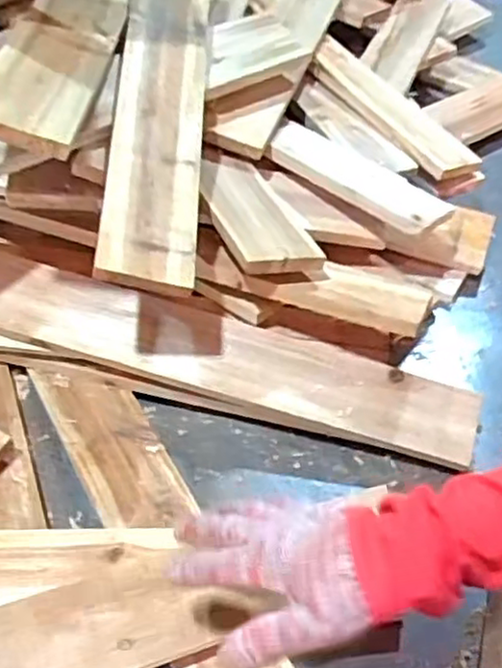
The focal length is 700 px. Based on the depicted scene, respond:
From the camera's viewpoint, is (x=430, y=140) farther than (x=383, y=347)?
Yes

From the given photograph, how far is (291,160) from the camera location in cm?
79.4

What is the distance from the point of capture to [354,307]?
64.7 cm

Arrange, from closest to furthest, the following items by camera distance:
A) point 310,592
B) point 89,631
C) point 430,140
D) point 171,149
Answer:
1. point 310,592
2. point 89,631
3. point 171,149
4. point 430,140

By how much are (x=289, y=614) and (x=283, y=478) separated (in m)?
0.253

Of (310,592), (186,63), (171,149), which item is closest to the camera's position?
(310,592)

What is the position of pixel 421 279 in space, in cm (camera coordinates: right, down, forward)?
(19.8, -6.2, 81.9)

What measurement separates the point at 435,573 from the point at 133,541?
0.270 metres

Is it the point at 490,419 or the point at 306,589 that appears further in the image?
the point at 490,419

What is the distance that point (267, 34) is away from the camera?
83.5 cm

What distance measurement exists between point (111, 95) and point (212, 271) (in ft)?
0.609

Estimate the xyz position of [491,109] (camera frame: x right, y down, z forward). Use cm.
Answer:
(34.9, -32.1, 104.7)

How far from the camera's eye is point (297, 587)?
389 mm

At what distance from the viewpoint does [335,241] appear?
0.781 meters

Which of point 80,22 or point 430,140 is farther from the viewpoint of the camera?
point 430,140

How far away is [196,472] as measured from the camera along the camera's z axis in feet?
2.097

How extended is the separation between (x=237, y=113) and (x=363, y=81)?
0.251 m

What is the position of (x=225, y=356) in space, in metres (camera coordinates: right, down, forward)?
(-0.023, 0.022, 0.667)

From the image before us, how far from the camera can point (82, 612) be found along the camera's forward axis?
1.612 feet

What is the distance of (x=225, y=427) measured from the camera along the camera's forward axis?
677mm

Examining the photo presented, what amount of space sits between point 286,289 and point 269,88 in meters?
0.277

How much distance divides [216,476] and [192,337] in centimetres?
13.3

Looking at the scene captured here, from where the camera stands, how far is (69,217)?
2.289ft
